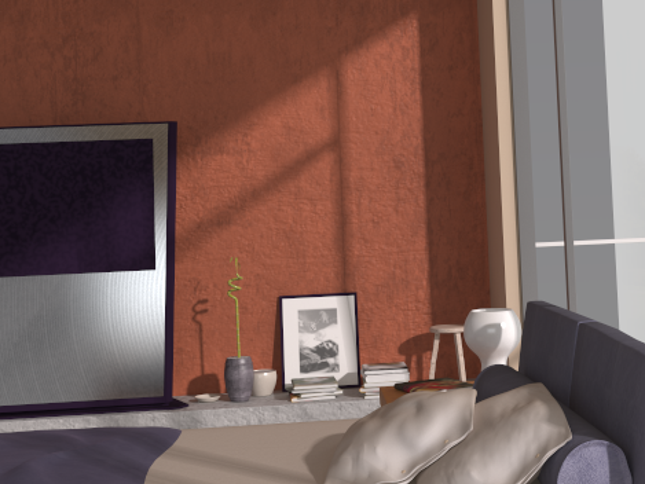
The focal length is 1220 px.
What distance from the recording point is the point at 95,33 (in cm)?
728

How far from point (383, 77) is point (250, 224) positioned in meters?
1.18

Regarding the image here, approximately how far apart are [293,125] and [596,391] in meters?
4.27

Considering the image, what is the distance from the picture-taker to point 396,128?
7.33 m

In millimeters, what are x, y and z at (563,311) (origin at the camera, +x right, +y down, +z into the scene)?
(784, 227, 3960)

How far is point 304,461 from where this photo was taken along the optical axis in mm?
3775

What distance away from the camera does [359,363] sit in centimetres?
727

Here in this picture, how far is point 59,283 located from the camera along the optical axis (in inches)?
271

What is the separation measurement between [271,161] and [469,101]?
1.25 m

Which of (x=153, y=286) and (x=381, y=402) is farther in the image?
(x=153, y=286)

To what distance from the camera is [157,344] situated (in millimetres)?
6869

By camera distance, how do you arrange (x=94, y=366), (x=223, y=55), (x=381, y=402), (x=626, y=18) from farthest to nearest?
(x=626, y=18)
(x=223, y=55)
(x=94, y=366)
(x=381, y=402)

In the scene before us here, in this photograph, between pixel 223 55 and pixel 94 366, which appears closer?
pixel 94 366

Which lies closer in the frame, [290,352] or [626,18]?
[290,352]

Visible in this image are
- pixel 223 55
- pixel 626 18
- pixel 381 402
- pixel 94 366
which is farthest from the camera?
pixel 626 18

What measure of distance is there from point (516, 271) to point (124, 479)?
11.8 ft

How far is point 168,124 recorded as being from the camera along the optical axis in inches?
273

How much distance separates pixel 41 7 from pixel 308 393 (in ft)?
9.04

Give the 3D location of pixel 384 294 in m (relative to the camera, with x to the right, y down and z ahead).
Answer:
(0.37, 0.31, 7.35)

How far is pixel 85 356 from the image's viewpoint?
6.86 meters

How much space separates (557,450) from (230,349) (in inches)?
178

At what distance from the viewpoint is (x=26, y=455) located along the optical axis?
13.0ft

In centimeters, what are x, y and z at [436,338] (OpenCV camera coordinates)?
(66, 56, 713)
